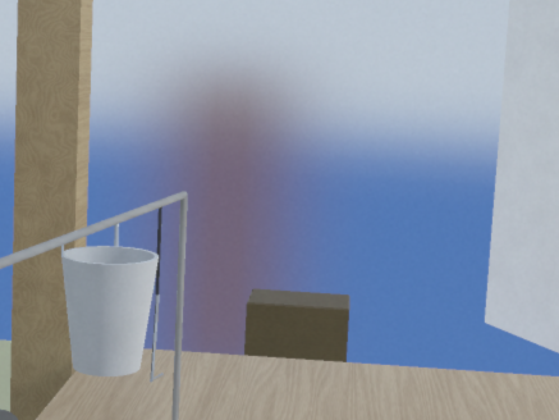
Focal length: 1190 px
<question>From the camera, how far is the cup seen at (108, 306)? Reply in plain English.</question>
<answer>Roughly 2.9ft from the viewpoint.</answer>
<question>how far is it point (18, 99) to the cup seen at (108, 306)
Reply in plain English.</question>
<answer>About 3.8ft apart.</answer>
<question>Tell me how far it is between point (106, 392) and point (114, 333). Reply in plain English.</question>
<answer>About 3.1ft apart.</answer>
